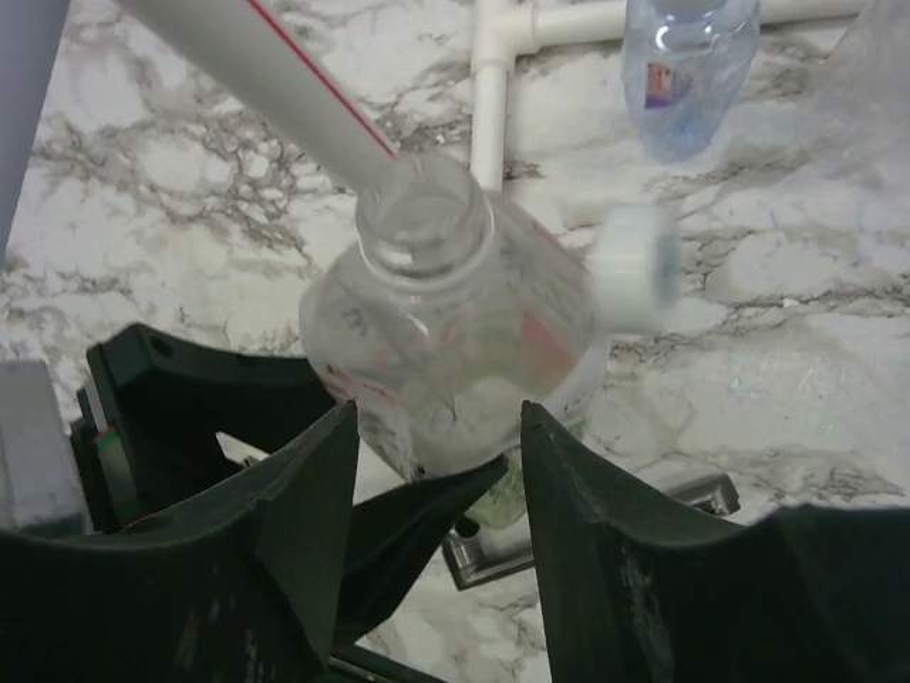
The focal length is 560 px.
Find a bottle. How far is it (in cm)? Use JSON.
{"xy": [690, 50], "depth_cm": 25.1}
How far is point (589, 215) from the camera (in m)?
0.41
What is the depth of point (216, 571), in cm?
6.4
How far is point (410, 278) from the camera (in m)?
0.13
